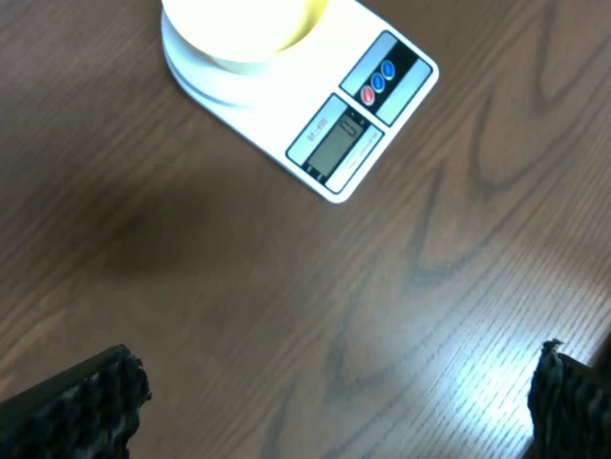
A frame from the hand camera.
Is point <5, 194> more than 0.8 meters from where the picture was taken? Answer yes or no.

no

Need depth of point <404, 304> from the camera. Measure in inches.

about 13.2 inches

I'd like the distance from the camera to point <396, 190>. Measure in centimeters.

about 34.9 centimeters

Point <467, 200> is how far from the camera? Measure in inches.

about 13.6 inches

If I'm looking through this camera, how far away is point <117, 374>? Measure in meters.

about 0.093 meters

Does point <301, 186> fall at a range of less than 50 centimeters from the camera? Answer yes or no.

yes

